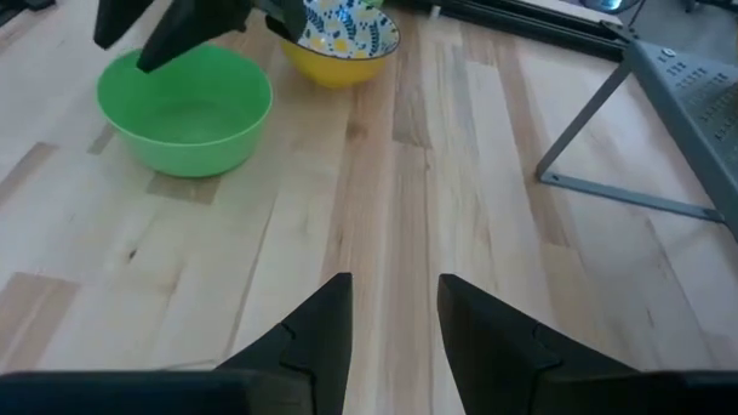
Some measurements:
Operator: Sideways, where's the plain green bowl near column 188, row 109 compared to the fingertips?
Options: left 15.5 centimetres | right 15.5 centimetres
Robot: left 15.5 centimetres
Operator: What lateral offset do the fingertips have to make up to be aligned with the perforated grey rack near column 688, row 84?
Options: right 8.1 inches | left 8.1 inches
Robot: right 8.1 inches
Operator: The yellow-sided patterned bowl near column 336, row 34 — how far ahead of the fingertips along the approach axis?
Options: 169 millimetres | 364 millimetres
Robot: 364 millimetres
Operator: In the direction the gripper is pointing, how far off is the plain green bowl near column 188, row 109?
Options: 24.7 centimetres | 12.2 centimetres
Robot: 24.7 centimetres
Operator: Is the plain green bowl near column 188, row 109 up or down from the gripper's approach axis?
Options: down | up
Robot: up
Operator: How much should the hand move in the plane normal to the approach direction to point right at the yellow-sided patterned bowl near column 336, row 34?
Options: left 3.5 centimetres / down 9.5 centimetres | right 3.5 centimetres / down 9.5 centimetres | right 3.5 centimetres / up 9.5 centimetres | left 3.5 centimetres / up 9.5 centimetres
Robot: left 3.5 centimetres / up 9.5 centimetres
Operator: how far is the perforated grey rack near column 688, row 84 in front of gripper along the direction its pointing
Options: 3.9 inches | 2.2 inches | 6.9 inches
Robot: 6.9 inches
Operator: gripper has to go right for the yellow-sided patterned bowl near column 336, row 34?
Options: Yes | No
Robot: No
